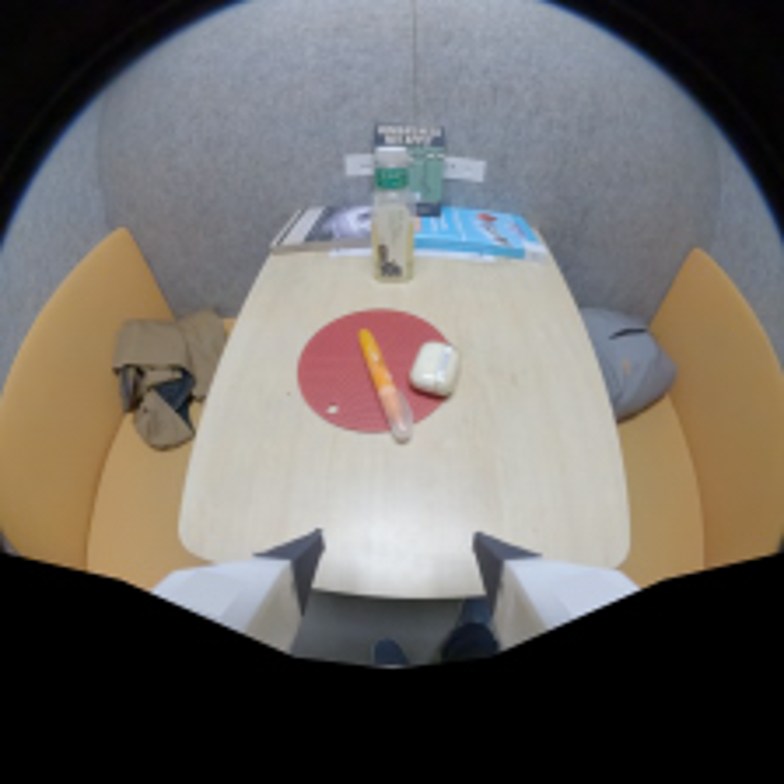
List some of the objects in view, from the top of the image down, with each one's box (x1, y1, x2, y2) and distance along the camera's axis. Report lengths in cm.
clear plastic bottle: [371, 147, 413, 284], 34.1 cm
blue book: [416, 206, 542, 259], 50.2 cm
red round placemat: [298, 308, 448, 434], 32.1 cm
grey bag: [581, 308, 676, 420], 50.6 cm
orange marker: [357, 329, 413, 441], 27.4 cm
white earbud case: [410, 343, 458, 396], 29.4 cm

